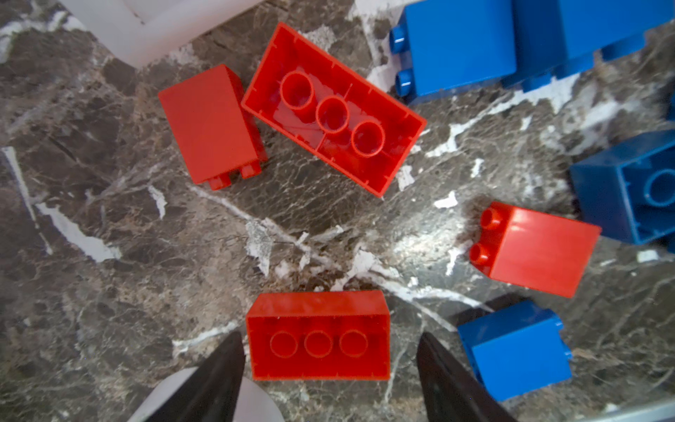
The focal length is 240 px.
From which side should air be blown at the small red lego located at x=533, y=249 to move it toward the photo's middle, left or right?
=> right
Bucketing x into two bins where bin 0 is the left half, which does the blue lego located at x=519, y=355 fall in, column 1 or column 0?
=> column 1
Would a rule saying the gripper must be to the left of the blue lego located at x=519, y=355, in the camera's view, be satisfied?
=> yes
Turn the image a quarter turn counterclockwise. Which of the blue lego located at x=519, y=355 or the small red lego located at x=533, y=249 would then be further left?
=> the small red lego
